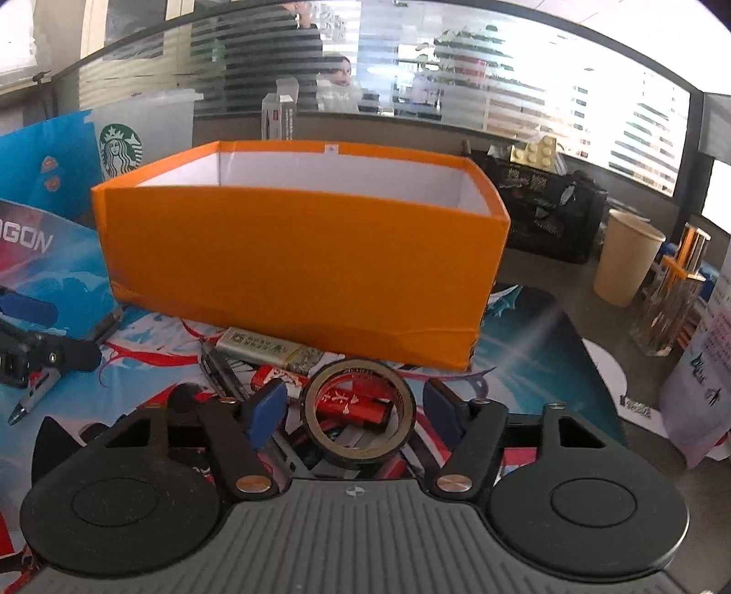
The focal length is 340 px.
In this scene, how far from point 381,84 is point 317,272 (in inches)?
15.55

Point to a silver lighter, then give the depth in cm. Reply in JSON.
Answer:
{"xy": [265, 345], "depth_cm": 20.6}

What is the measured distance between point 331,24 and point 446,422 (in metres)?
0.545

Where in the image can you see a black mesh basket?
[544, 201]

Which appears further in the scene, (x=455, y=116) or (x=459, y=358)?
(x=455, y=116)

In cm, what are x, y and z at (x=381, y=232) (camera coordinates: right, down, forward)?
(1.5, -3.5, 16.6)

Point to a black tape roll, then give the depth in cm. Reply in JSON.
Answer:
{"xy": [361, 411], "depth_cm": 16.6}

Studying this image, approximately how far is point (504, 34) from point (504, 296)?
0.386 meters

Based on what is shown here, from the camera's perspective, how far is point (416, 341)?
7.73 inches

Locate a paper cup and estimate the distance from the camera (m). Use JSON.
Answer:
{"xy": [628, 258], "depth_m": 0.267}

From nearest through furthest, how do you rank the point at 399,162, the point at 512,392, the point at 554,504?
the point at 554,504
the point at 512,392
the point at 399,162

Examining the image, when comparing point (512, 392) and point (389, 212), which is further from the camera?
point (512, 392)

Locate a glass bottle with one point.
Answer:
(672, 301)

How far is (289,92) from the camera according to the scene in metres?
0.421

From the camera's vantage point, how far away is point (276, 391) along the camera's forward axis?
0.115 meters

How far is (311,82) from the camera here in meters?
0.448

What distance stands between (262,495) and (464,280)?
14.7cm

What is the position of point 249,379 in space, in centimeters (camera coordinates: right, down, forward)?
(-6.1, 4.5, 19.3)

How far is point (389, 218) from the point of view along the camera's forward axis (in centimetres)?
16.1

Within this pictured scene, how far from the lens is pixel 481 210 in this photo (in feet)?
0.754

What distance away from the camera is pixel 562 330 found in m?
0.250

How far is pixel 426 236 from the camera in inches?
6.38
